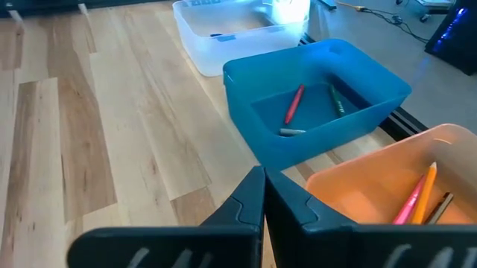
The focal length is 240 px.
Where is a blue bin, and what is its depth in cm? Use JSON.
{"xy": [264, 77], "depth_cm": 31.3}
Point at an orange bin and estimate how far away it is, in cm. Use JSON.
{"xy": [365, 187], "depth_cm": 25.1}
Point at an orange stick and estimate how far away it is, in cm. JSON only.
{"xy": [418, 217], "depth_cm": 21.8}
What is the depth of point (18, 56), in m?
0.362
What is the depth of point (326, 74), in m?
0.358
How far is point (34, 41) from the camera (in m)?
0.392
